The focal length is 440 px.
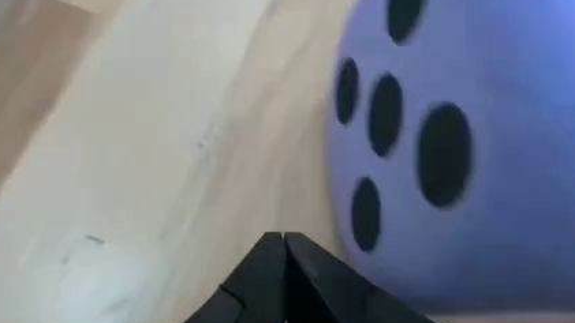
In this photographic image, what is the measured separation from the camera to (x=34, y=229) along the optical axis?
0.109 metres

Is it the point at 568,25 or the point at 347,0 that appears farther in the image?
the point at 347,0

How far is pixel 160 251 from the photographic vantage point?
4.49 inches

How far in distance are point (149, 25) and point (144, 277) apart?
0.262 ft

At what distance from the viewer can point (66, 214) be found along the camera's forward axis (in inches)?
4.42

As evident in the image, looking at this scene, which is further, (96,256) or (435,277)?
(96,256)

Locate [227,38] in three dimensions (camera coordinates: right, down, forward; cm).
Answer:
(-2.0, -4.0, 14.4)

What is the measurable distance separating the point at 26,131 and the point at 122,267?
1.89 inches

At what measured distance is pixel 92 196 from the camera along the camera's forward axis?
0.116m

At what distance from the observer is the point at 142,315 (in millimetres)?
107

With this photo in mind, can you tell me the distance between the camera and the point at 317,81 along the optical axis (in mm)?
145

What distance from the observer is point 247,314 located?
0.064m

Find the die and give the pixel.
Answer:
[518, 117]

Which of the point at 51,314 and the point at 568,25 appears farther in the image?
the point at 51,314

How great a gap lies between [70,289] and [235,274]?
54 millimetres

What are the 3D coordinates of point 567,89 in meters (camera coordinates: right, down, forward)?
(0.034, -0.009, 0.058)

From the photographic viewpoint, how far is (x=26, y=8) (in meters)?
0.133
